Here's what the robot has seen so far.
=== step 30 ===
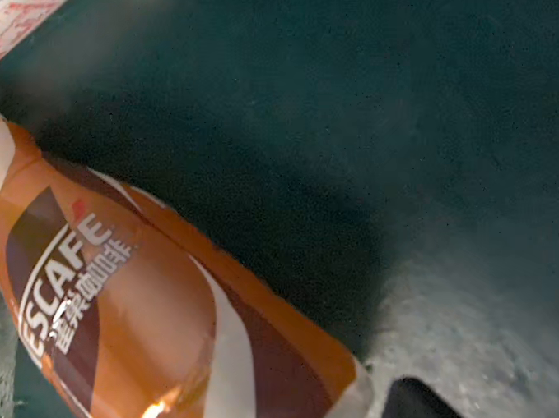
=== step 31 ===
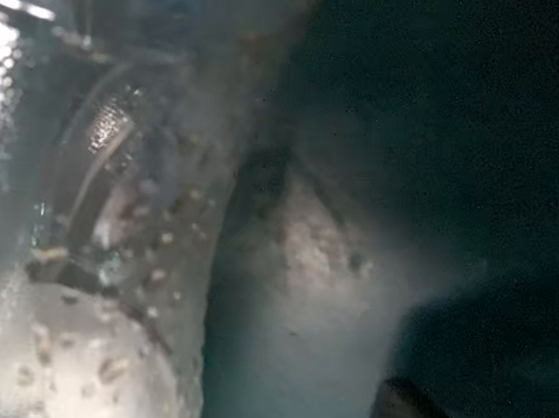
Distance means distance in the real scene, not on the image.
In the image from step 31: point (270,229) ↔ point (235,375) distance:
3 cm.
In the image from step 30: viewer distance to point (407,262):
17 cm.
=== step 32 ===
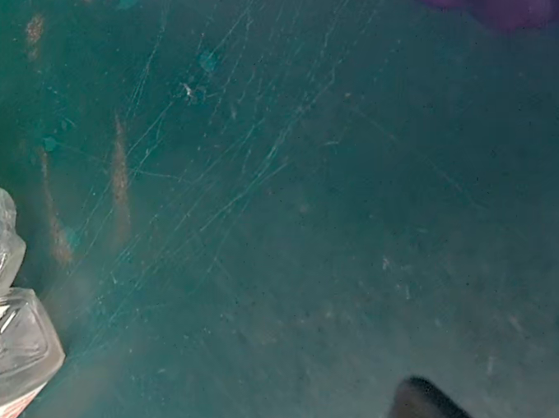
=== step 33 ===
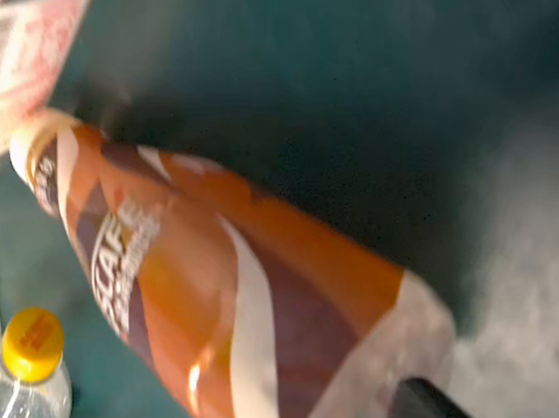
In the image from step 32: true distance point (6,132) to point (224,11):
14 cm.
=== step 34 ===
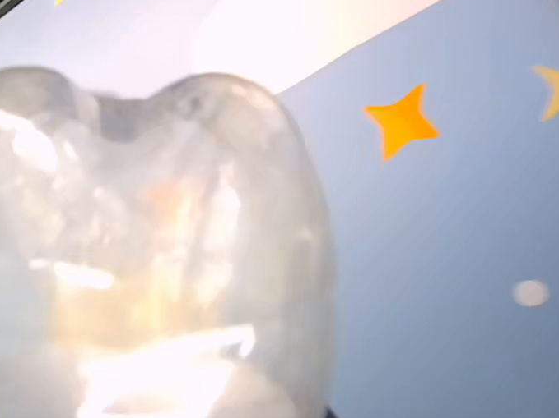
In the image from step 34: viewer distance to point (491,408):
69 cm.
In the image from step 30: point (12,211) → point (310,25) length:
10 cm.
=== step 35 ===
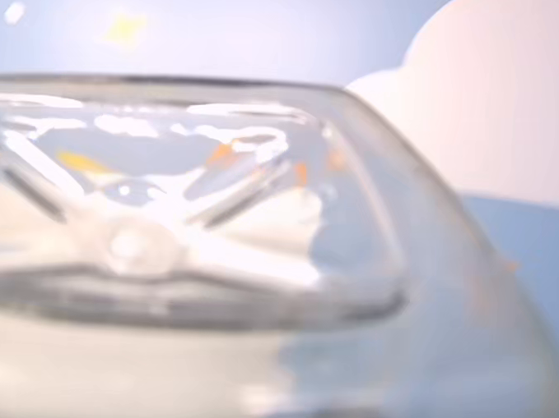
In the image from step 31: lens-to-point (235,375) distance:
13 cm.
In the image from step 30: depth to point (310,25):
16 cm.
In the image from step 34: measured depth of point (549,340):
67 cm.
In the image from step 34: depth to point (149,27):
60 cm.
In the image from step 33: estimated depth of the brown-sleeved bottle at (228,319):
13 cm.
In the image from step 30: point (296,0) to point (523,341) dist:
10 cm.
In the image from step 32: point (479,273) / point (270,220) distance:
6 cm.
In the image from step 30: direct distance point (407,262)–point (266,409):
6 cm.
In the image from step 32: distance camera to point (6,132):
28 cm.
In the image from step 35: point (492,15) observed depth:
65 cm.
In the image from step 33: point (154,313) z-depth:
14 cm.
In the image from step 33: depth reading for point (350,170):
17 cm.
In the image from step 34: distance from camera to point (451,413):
70 cm.
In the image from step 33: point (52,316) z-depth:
27 cm.
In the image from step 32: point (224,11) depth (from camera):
22 cm.
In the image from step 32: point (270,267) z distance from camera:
22 cm.
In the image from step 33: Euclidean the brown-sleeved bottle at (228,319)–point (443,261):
6 cm.
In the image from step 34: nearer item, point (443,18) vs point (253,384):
Point (253,384).
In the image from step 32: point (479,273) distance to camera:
19 cm.
